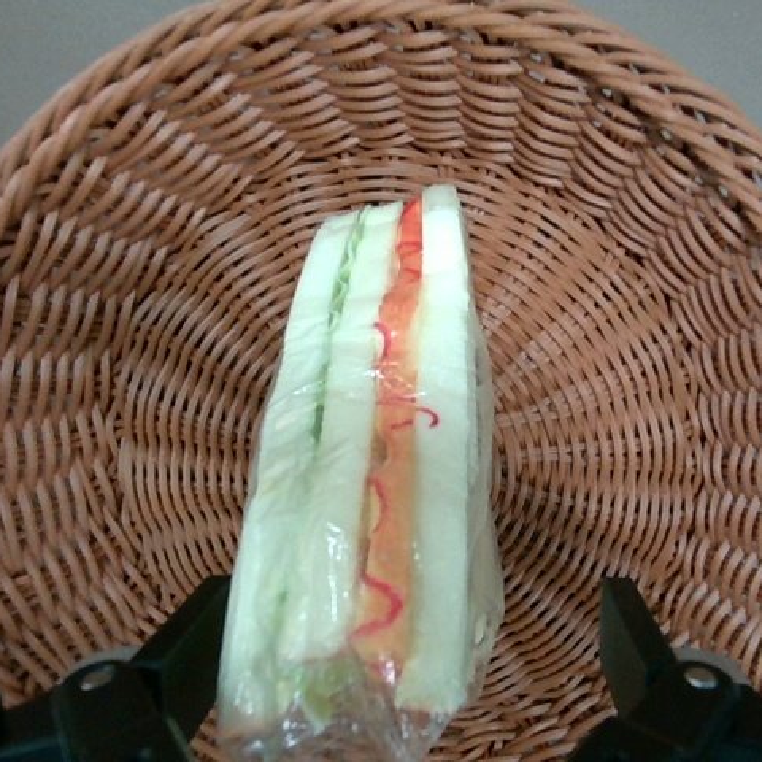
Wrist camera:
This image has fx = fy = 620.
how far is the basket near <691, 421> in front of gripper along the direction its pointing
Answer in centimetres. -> 6.5 cm
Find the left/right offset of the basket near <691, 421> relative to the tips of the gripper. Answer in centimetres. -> 9.2 cm to the right
